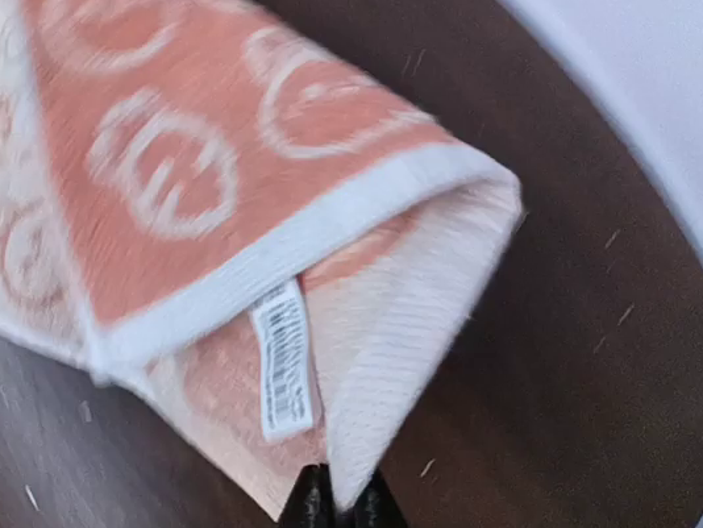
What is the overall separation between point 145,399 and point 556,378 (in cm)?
25.7

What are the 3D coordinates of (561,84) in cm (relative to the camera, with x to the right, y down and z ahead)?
(18.6, -15.5, 34.1)

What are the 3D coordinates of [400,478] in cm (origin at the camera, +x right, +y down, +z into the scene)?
(3.0, 12.6, 24.1)

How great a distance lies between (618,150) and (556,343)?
0.188 metres

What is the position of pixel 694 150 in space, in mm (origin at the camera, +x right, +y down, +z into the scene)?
(309, -97, 310)

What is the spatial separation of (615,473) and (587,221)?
192 mm

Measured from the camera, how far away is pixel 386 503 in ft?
0.244

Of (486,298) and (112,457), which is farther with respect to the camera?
(486,298)

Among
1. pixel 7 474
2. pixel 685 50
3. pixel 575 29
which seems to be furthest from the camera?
pixel 575 29

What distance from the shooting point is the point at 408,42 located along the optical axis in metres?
0.317

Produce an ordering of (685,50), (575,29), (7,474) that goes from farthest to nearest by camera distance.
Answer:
1. (575,29)
2. (685,50)
3. (7,474)

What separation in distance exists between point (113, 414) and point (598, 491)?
32.4 cm

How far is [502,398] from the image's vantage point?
26.4cm

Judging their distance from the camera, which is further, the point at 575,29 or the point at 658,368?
the point at 575,29

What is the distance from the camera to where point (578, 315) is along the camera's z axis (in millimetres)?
289

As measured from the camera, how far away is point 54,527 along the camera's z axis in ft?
0.629

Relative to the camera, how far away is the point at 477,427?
25.6cm

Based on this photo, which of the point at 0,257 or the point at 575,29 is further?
the point at 575,29

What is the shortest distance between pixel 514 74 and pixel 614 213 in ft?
0.462

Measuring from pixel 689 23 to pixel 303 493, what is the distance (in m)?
0.401

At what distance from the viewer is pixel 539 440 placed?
26.1 cm

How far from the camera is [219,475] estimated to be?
0.222 m

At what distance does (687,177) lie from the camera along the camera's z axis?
1.080 feet
